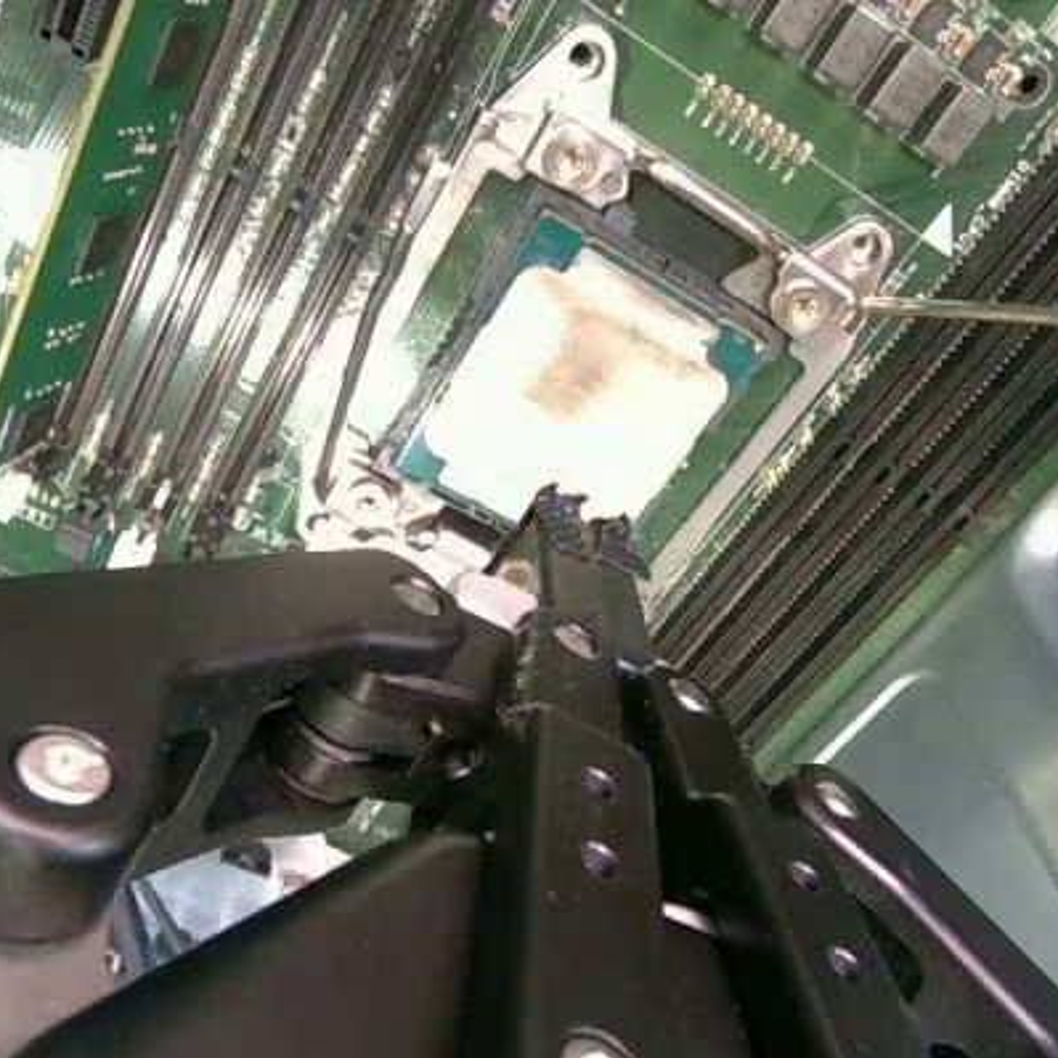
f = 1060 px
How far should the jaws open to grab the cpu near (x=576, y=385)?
1.7 inches

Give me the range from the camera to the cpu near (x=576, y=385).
7.1 inches

